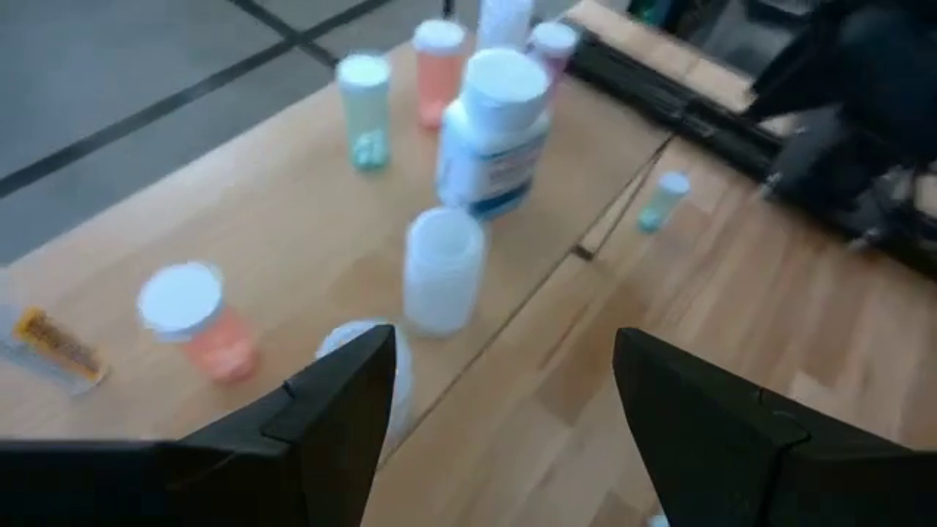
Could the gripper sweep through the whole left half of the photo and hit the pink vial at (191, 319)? yes
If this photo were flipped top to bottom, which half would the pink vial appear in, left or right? left
